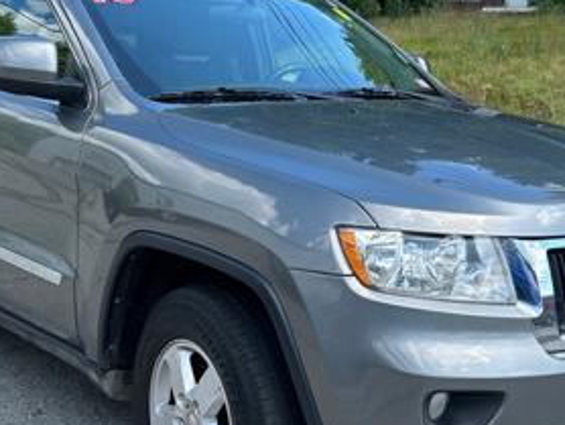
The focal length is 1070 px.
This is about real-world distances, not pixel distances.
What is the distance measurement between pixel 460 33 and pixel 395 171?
1967cm

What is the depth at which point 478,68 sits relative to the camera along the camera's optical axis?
17457mm

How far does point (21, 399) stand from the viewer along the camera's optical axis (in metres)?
4.43

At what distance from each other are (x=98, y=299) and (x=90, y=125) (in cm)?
57

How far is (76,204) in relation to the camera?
139 inches

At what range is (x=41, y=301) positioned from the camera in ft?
12.4

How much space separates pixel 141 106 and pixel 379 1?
28820mm

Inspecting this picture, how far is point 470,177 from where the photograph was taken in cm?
291

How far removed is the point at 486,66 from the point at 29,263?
14.7 meters

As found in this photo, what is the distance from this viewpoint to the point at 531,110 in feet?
50.3

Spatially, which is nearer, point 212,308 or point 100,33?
point 212,308

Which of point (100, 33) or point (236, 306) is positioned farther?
point (100, 33)

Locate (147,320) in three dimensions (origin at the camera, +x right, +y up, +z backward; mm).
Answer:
(-422, -336, -3336)

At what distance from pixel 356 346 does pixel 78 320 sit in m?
1.28

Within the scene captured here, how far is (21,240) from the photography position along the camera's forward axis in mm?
3867

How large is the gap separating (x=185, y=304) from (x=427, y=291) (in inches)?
30.3

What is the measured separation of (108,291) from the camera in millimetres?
3393

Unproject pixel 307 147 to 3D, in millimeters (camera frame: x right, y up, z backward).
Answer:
(72, 185, -3077)

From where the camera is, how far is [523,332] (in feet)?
8.85

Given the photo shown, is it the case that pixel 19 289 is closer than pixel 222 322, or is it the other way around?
pixel 222 322

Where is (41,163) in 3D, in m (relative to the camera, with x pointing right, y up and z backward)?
(-0.83, 0.17, -3.72)
